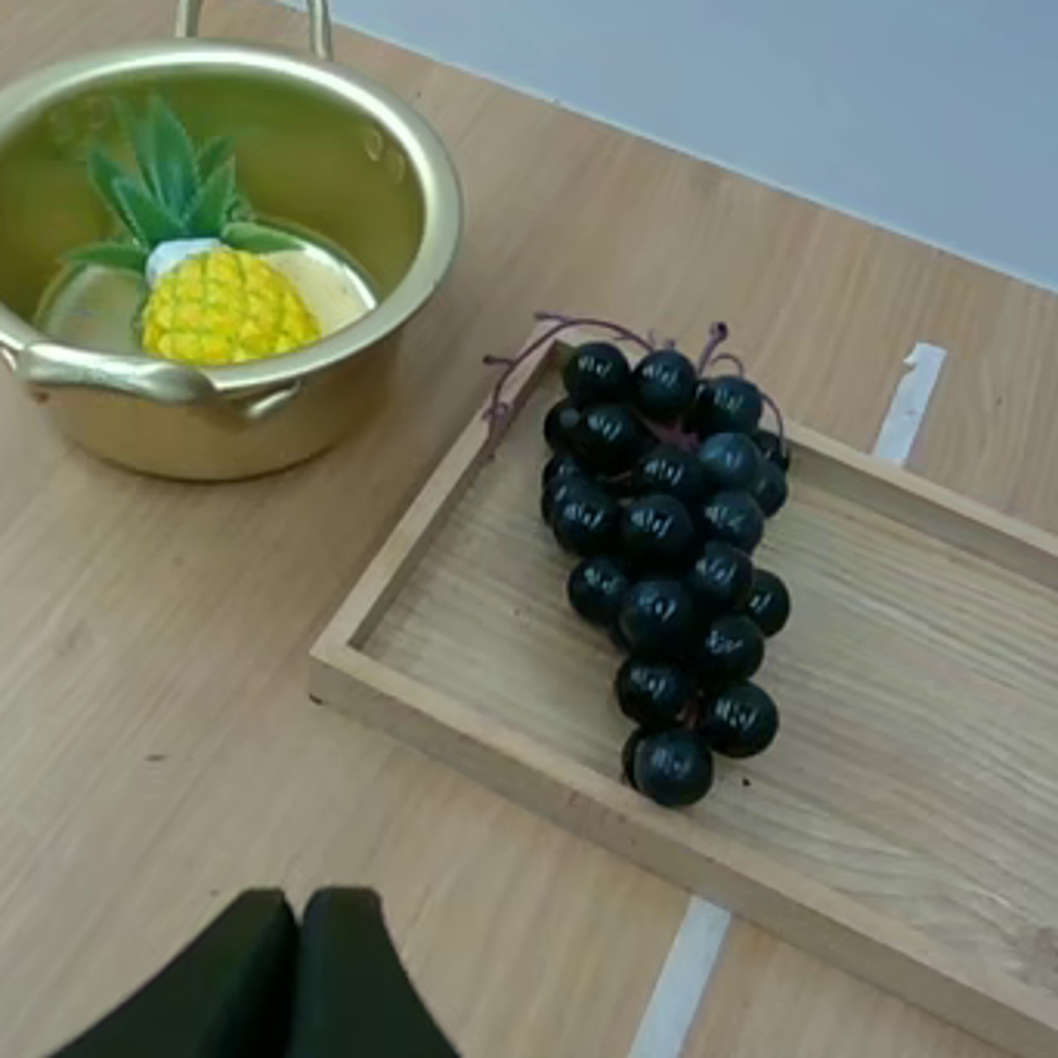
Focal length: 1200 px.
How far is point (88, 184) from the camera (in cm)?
42.4
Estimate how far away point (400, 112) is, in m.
0.401
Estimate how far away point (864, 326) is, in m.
0.464
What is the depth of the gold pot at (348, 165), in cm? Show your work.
Real size: about 15.9 cm
Edges: (75, 59), (351, 424)
Size in pixels = sqrt((351 - 75)^2 + (424 - 59)^2) = 458 px
Depth = focal length * real size / size in pixels = 1200 * 15.9 / 458 = 41.7 cm
